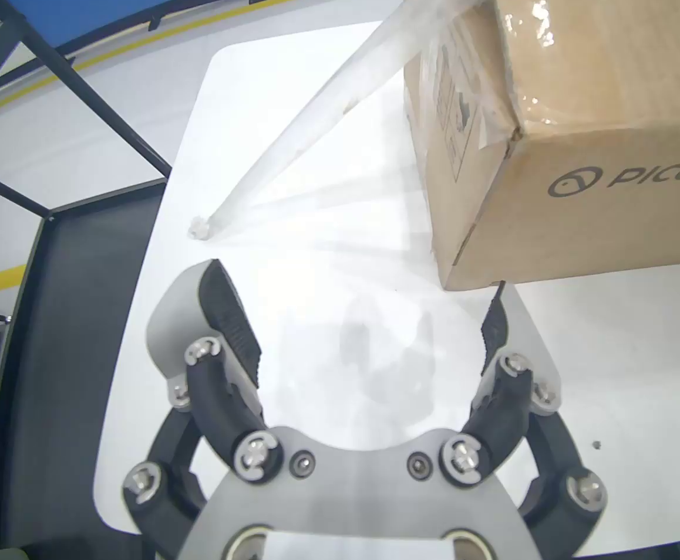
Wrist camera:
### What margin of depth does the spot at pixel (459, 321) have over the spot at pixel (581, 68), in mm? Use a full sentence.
Relative to the spot at pixel (581, 68), the spot at pixel (459, 321) is further back by 140 millimeters.

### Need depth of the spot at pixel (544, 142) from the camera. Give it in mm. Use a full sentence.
From the look of it, the spot at pixel (544, 142) is 81 millimeters from the camera.

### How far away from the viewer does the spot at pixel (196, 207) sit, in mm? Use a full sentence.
The camera sees the spot at pixel (196, 207) at a depth of 316 millimeters.

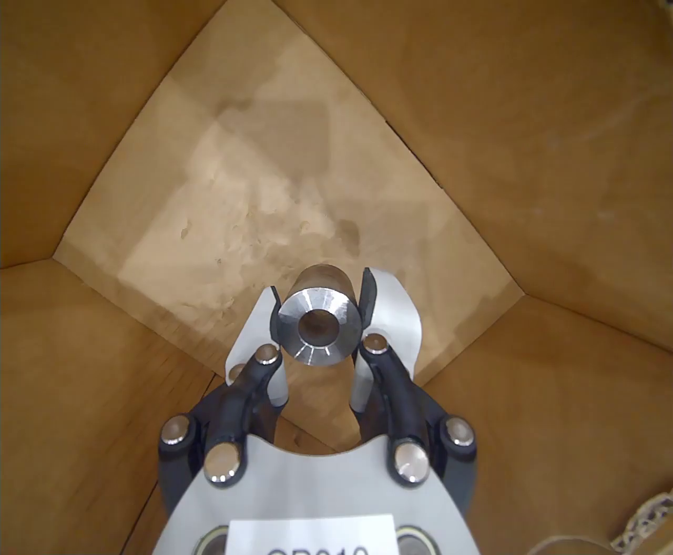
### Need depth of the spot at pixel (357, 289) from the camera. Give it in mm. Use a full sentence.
From the look of it, the spot at pixel (357, 289) is 193 millimeters from the camera.

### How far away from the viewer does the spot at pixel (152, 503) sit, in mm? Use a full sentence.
The camera sees the spot at pixel (152, 503) at a depth of 112 millimeters.

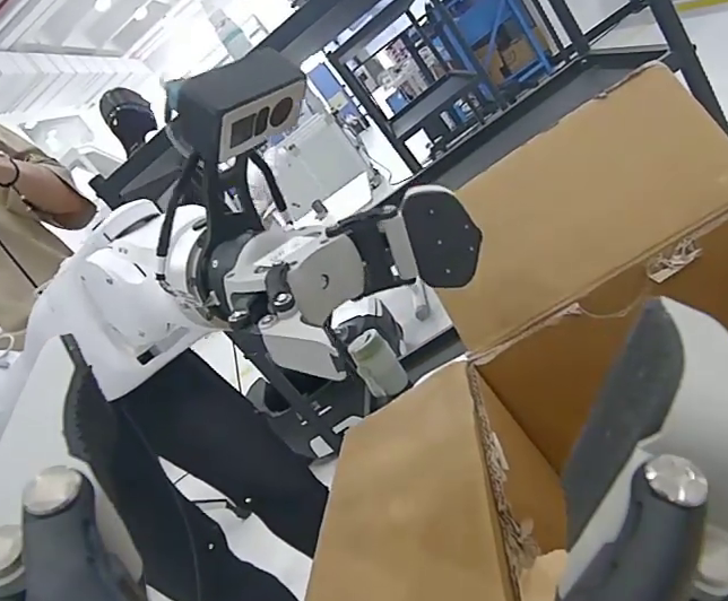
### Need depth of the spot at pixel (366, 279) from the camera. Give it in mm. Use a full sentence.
From the look of it, the spot at pixel (366, 279) is 323 millimeters from the camera.

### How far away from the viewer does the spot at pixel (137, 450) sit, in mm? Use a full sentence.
The camera sees the spot at pixel (137, 450) at a depth of 826 millimeters.

